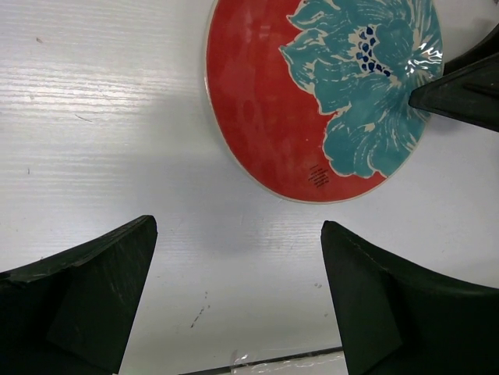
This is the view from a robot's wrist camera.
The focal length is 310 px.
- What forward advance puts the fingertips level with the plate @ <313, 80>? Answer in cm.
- 15.5 cm
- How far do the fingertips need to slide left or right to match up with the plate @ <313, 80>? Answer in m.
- 0.058 m to the right
